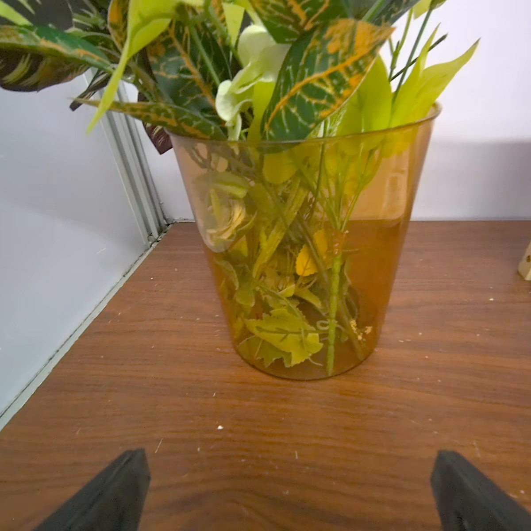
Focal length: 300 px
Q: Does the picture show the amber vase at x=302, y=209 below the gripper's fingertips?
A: No.
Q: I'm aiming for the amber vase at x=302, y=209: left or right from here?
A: That's right.
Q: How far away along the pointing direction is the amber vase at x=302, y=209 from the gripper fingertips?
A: About 0.096 metres along the axis.
